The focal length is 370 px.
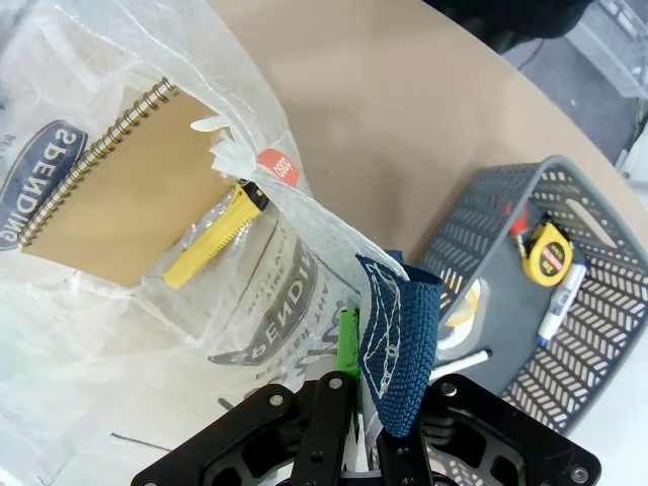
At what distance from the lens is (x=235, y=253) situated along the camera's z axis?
0.314 meters

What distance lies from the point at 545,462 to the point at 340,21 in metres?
0.401

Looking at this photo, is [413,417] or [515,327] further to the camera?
[515,327]

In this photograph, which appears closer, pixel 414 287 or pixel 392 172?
pixel 414 287

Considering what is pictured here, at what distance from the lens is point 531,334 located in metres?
0.357

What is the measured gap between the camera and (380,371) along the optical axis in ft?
0.330

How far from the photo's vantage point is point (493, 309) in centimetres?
35.5

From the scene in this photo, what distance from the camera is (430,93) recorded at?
13.46 inches

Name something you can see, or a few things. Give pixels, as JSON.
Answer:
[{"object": "yellow knife", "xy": [213, 237]}, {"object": "notebook", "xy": [123, 193]}]

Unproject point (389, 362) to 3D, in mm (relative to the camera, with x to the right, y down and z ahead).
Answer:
(20, 30, 98)

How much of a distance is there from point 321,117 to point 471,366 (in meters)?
0.303

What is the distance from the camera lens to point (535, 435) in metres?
0.072

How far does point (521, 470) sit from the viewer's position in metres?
0.066

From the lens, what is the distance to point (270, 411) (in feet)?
0.305

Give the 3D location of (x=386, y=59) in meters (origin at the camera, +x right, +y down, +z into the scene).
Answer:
(0.069, -0.200, 0.340)

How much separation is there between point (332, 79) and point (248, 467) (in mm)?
352
